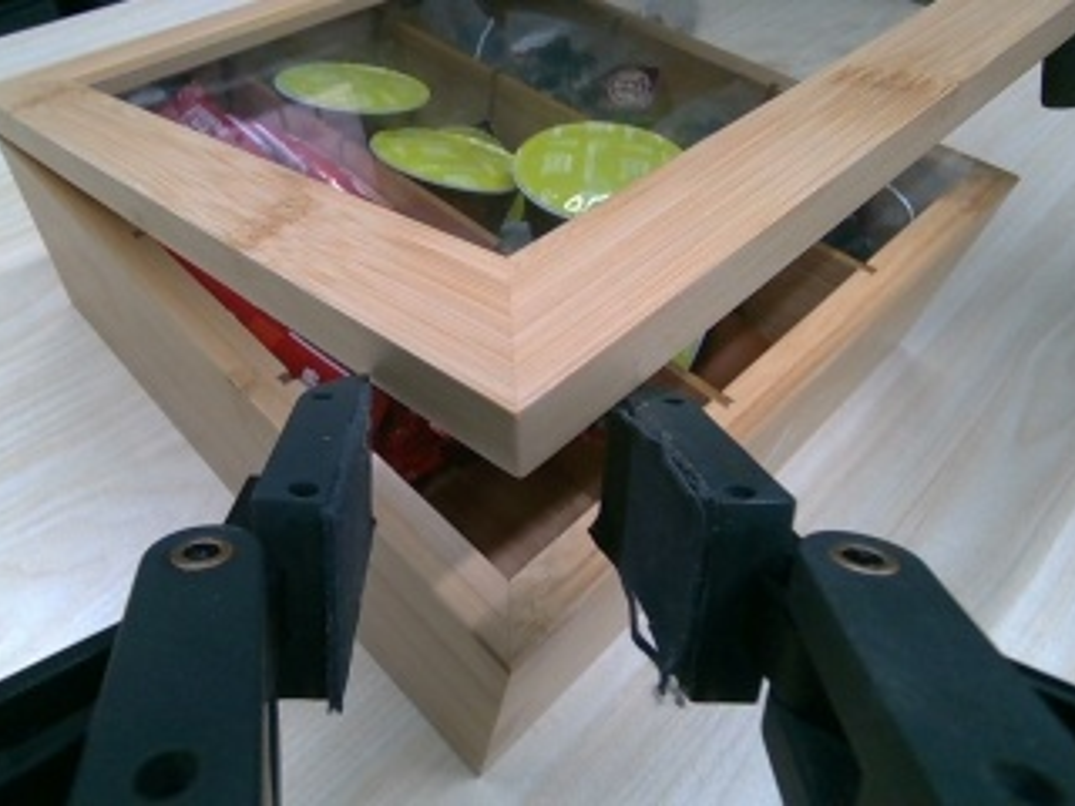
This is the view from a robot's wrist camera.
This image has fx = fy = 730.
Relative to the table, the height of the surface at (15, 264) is 0.0 centimeters.
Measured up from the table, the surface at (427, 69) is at 6.7 centimeters.
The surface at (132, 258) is 7.4 centimeters above the table.
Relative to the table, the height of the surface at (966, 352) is 0.0 centimeters.
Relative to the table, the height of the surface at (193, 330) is 7.4 centimeters.
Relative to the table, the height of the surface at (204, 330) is 7.4 centimeters.
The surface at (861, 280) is 7.4 centimeters above the table.
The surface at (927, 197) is 7.2 centimeters above the table.
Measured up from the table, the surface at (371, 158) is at 7.5 centimeters.
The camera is 19.7 centimeters above the table.
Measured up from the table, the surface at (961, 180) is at 7.3 centimeters.
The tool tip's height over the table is 10.5 centimeters.
